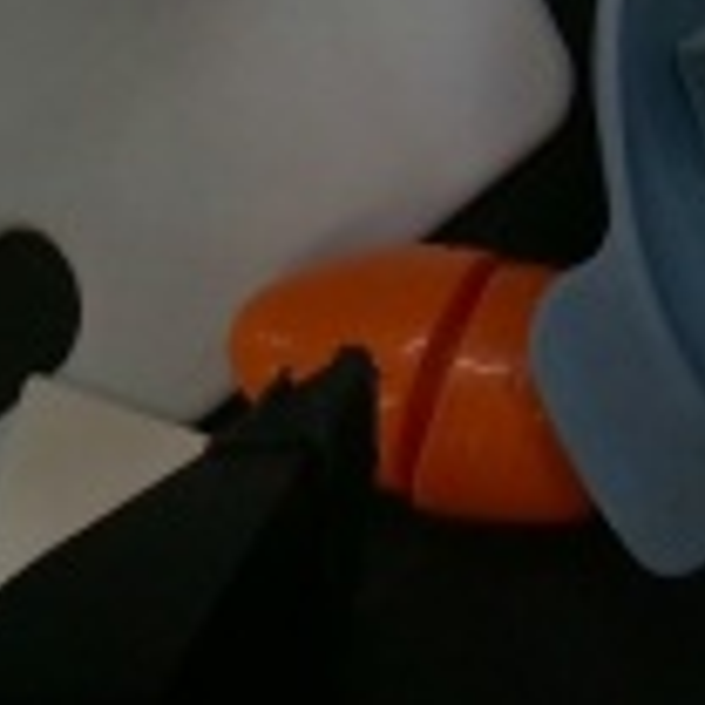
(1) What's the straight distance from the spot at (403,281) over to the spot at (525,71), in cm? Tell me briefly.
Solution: 3.7cm or so.
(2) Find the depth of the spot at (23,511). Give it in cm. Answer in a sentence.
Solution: The depth is 20.8cm.
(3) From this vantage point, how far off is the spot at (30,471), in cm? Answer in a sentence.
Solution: That's 20.7cm.
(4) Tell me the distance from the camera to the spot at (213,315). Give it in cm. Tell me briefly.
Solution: About 20.0cm from the camera.
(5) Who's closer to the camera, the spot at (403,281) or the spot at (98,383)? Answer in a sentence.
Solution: The spot at (403,281) is the nearer one.
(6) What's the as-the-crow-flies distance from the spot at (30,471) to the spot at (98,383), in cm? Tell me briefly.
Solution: Best guess: 1.7cm.
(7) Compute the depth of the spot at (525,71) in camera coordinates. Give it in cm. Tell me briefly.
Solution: Around 18.5cm.
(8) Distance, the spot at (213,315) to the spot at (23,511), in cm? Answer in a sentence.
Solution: They're about 4.4cm apart.
